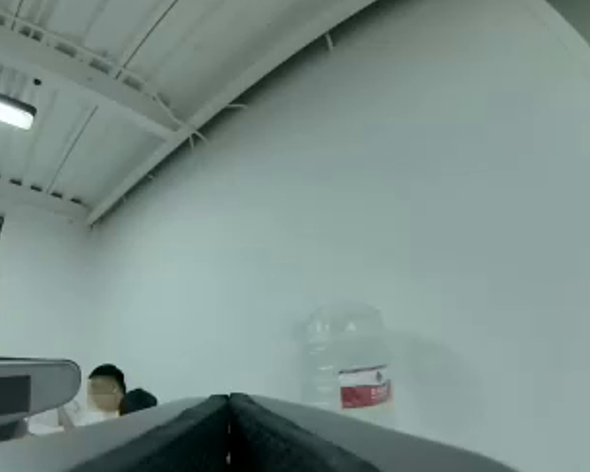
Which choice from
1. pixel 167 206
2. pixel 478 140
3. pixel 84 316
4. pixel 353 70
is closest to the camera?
pixel 478 140

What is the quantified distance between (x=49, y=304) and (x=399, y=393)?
3.123 metres

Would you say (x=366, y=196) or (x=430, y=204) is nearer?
(x=430, y=204)

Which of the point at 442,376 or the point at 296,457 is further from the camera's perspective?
the point at 442,376

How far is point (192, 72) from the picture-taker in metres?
1.655

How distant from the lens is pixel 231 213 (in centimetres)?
159.9

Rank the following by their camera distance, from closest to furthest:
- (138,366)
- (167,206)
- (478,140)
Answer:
(478,140) → (138,366) → (167,206)

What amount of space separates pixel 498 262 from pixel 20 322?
11.426 ft

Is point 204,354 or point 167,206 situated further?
point 167,206

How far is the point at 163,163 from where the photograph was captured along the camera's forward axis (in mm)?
2271

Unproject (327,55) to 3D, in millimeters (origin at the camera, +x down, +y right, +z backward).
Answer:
(-984, 208, -1492)

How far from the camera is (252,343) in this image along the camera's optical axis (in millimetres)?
1275

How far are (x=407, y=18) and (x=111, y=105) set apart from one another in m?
1.734

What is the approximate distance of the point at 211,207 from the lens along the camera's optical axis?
1.708 meters

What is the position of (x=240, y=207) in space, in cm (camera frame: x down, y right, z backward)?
(-15.4, -29.1, -156.3)

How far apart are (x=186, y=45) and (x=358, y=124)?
3.666ft

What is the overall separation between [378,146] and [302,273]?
23.96 inches

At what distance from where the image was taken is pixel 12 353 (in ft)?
5.912

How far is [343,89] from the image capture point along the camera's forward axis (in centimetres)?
136.7

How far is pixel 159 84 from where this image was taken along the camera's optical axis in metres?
1.682

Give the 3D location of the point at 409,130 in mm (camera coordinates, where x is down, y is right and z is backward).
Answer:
(-410, 454, -1119)

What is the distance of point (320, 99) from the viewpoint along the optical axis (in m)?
1.434

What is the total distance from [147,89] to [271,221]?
50.61 inches
